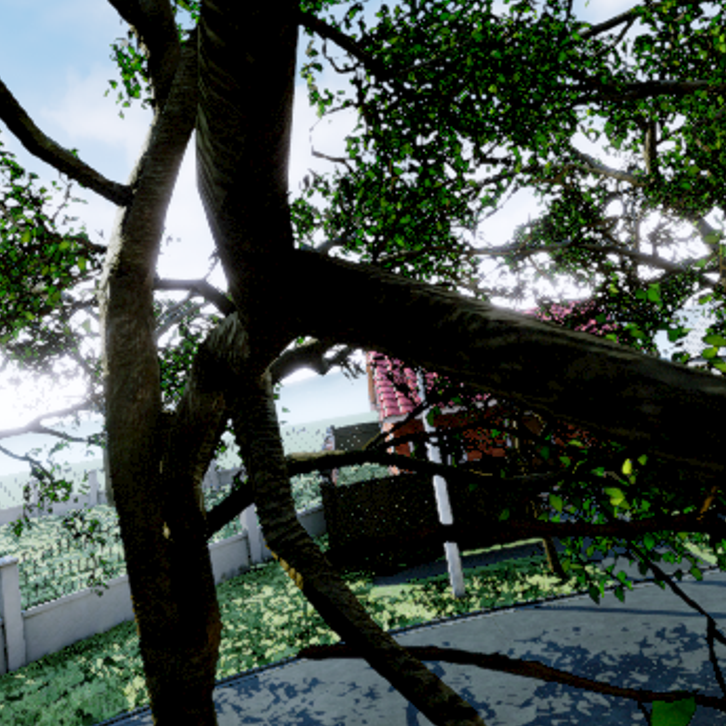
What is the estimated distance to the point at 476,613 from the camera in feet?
52.1

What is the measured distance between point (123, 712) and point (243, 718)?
2.88m

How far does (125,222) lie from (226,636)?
1424 cm

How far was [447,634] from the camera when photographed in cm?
1504

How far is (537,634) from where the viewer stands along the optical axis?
560 inches

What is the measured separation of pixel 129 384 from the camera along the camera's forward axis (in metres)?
4.79

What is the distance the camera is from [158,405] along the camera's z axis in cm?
500

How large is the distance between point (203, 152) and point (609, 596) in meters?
16.4

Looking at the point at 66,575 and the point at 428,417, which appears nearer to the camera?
the point at 428,417

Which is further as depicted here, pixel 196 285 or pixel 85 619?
pixel 85 619

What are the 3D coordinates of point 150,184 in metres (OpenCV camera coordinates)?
(-1.53, -1.31, 4.69)

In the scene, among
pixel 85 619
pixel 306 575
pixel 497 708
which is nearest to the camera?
pixel 306 575

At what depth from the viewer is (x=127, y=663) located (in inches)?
641

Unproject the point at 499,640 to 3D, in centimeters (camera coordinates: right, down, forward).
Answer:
(271, 537, 1425)

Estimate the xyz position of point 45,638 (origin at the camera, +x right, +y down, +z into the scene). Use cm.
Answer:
(-799, 674, 1801)

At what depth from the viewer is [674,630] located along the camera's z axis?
43.7 ft

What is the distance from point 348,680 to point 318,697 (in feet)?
2.35

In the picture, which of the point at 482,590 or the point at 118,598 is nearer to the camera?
the point at 482,590

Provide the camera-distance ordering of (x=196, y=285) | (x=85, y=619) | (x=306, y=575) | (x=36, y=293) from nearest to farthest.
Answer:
(x=306, y=575) → (x=196, y=285) → (x=36, y=293) → (x=85, y=619)

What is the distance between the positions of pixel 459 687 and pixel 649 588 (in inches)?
218

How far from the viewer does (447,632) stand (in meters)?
15.2

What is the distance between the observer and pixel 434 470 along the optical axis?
14.6 ft

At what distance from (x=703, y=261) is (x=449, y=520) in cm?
1101
